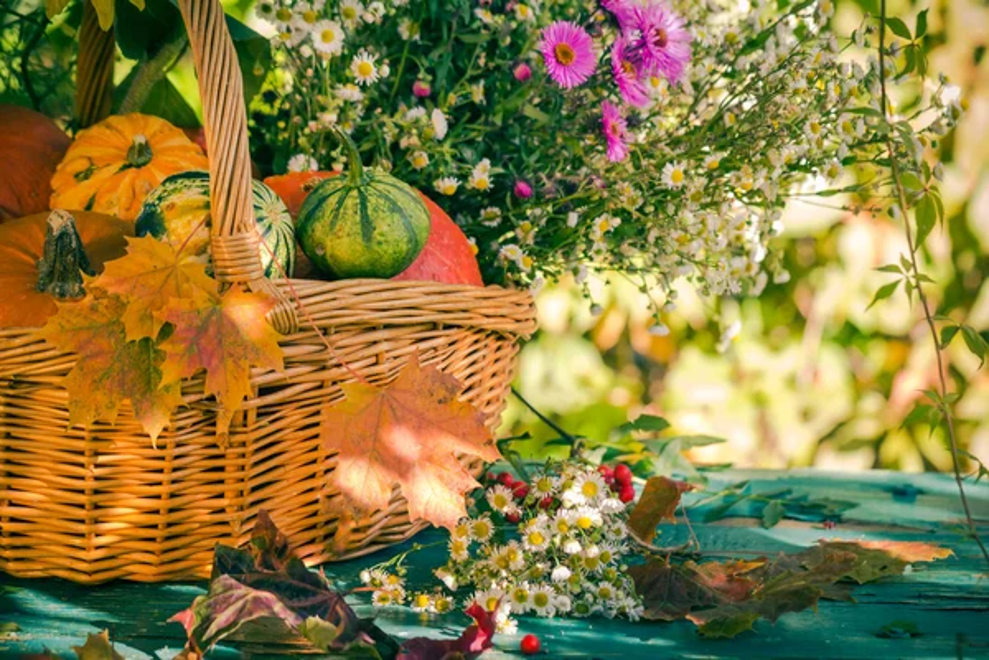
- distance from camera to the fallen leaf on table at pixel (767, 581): 901 mm
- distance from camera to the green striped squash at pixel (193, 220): 917 mm
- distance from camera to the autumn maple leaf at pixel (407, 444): 867 mm
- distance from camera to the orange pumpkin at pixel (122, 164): 1078 mm
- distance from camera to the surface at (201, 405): 877 mm
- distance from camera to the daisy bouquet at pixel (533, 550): 891 mm
